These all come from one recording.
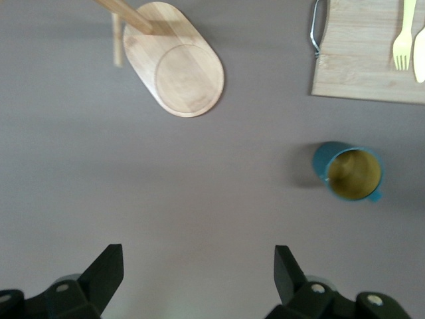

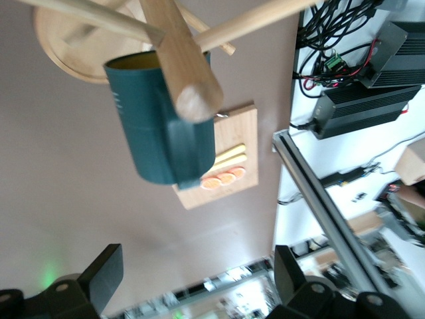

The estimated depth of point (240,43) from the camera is 43.3 centimetres.
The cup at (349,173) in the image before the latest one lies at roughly 46.3 centimetres from the camera.
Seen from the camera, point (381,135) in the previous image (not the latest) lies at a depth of 45.1 centimetres.
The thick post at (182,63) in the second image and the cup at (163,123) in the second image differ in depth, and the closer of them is the thick post.
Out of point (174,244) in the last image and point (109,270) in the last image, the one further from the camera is point (174,244) in the last image.
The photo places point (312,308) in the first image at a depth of 9.1 centimetres.
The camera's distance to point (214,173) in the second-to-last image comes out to 50.9 centimetres.
